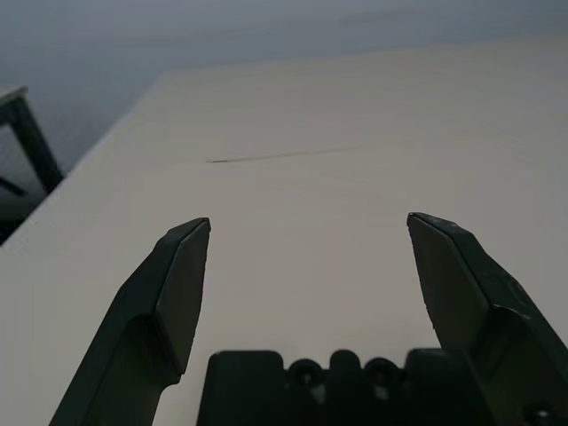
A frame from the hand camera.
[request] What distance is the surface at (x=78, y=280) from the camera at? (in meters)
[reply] 0.280 m
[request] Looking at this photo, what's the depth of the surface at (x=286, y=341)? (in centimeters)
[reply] 22.2 cm
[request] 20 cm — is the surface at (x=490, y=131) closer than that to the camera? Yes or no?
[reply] no
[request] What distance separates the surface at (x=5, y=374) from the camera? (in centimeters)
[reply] 21.3 cm
